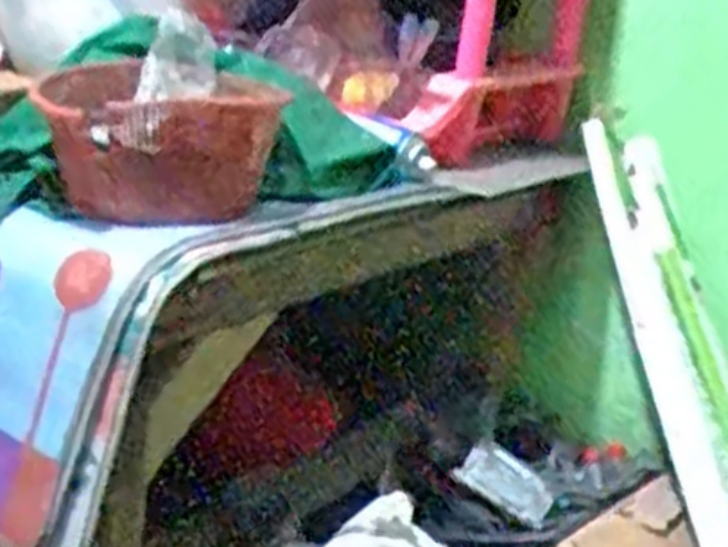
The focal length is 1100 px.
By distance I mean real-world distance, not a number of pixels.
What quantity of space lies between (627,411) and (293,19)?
0.608m

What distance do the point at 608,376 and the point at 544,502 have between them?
0.207 metres

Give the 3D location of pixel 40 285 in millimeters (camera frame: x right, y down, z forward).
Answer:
(-238, 9, 798)

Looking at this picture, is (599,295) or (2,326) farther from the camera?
(599,295)

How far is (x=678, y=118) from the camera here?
1200 millimetres

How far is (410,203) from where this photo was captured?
3.286 feet

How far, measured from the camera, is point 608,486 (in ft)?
4.236

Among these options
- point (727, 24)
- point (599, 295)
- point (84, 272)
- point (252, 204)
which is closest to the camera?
point (84, 272)

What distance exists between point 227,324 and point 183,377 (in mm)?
51

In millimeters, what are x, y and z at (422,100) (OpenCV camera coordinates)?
(55, -165, 1049)

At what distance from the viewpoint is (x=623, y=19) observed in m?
1.237

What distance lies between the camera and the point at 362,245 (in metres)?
0.959

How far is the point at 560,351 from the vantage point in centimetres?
131.1

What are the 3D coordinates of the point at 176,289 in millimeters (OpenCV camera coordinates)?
(-130, 11, 755)

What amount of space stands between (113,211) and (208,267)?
0.122 metres

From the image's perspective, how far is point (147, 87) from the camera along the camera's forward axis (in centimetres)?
81.9

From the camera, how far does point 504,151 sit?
113.1cm

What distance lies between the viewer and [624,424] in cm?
133.9

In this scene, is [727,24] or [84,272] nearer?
[84,272]

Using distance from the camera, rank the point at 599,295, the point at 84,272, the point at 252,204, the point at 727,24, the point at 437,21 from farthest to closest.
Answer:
the point at 599,295 > the point at 727,24 > the point at 437,21 > the point at 252,204 > the point at 84,272

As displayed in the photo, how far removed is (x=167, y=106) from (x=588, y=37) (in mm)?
618

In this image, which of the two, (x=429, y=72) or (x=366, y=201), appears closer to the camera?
(x=366, y=201)

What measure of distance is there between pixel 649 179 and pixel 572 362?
24.9 cm
